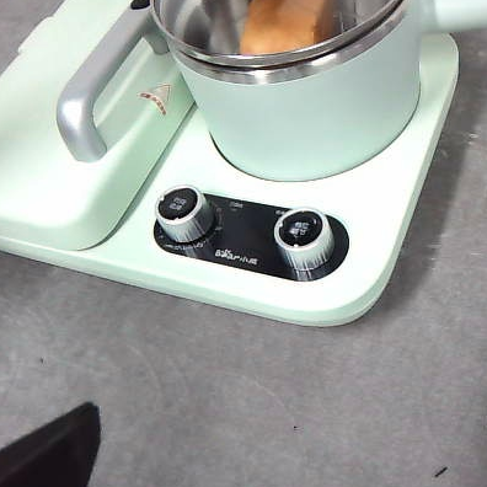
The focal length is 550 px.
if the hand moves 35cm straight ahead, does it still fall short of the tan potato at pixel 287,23 No
